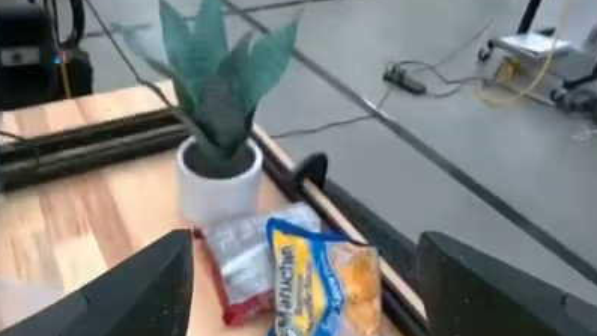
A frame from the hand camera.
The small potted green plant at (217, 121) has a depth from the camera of 47 cm.
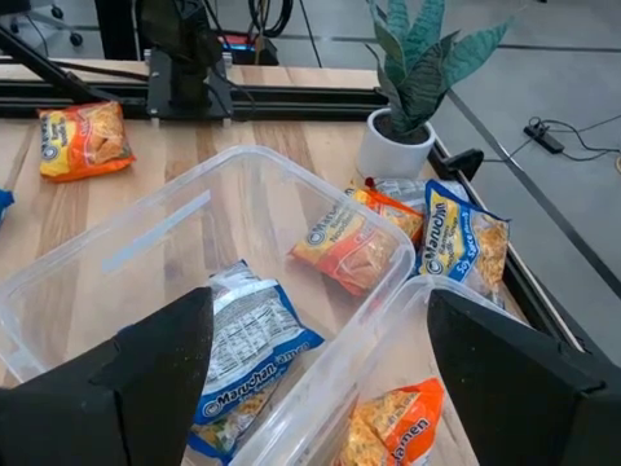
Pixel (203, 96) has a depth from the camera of 63 cm.
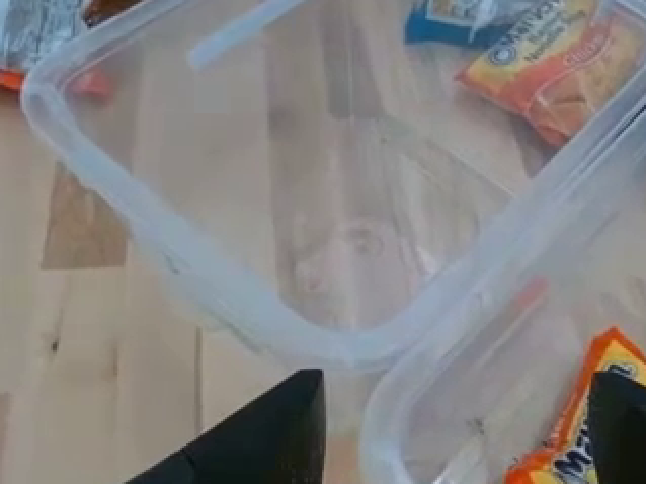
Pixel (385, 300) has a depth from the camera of 39 cm.
